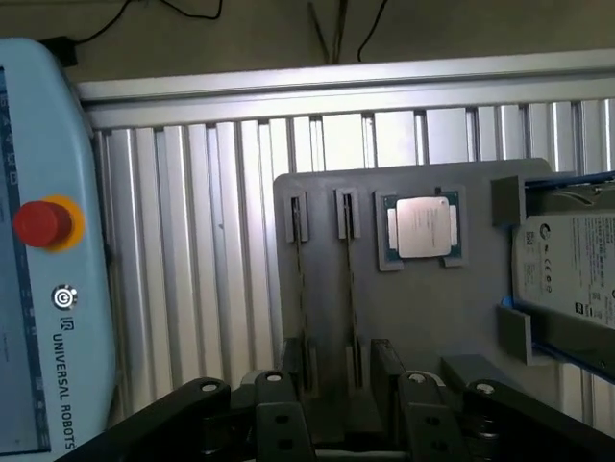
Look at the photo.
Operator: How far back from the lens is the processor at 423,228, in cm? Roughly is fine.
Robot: Approximately 27 cm.
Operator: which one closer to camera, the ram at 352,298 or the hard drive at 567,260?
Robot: It looks like the hard drive is nearer.
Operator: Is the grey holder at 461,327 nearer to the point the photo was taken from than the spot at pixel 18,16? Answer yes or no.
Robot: Yes.
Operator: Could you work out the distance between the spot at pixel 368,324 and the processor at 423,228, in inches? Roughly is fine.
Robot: It's about 3 in.
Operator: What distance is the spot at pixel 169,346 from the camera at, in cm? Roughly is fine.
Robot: It's 29 cm away.
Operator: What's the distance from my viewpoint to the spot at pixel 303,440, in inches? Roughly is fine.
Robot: The camera is 3 in from the spot at pixel 303,440.
